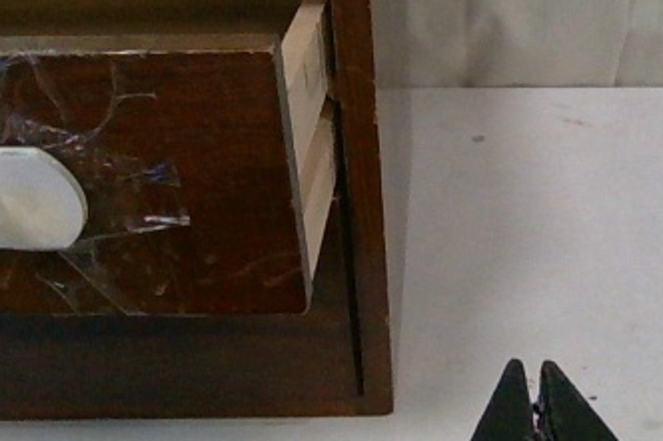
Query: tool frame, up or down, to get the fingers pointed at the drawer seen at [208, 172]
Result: Move down.
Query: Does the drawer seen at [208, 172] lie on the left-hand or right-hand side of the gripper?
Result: I'd say left.
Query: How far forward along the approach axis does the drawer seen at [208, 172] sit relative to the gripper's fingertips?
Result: 10.0 cm along the approach axis.
